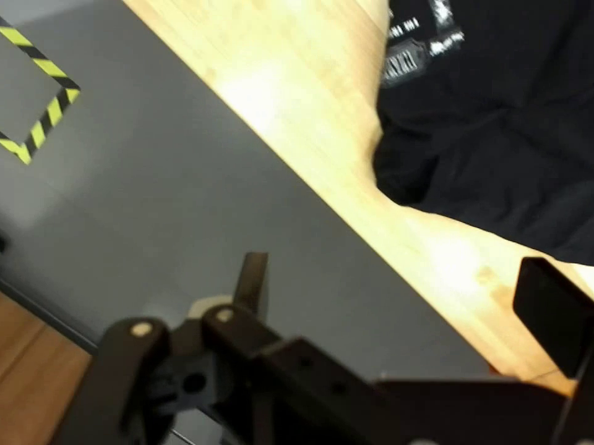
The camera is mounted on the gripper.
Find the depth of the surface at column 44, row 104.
roughly 158 centimetres
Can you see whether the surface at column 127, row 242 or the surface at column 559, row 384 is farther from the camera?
the surface at column 127, row 242
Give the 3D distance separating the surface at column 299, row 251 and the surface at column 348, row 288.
roughly 25 centimetres
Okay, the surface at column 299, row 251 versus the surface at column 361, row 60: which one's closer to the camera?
the surface at column 361, row 60
